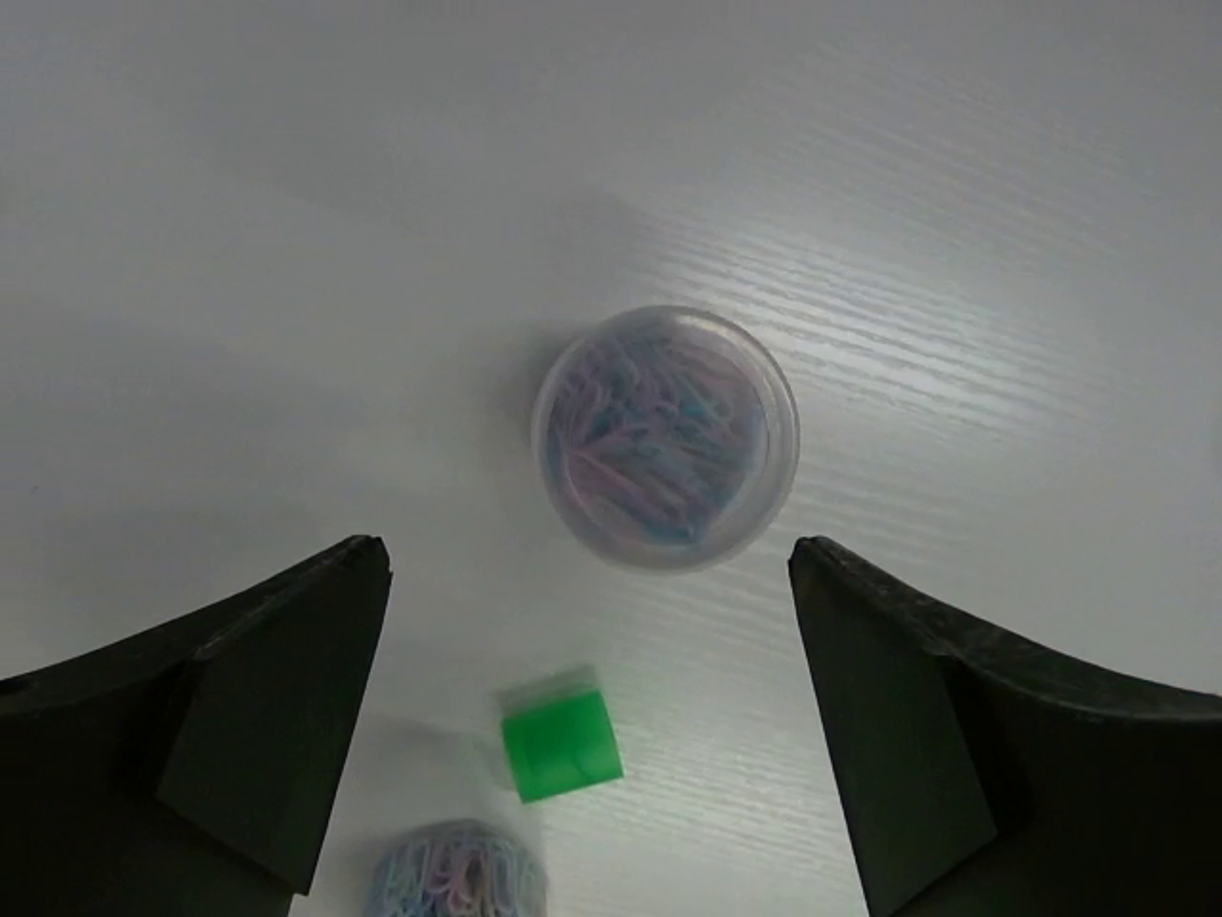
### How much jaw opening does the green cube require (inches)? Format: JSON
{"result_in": 1.2}

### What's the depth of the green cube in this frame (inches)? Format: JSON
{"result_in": 8.4}

